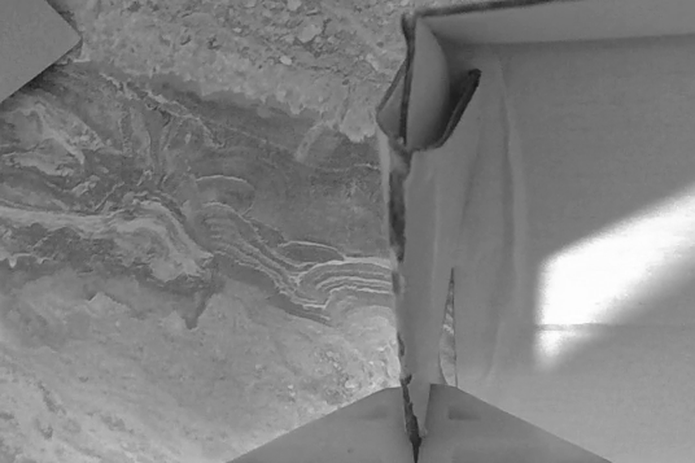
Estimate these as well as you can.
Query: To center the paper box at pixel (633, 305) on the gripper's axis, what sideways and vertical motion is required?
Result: 0.054 m to the right / 0.001 m up
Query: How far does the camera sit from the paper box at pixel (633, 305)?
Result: approximately 0.125 m
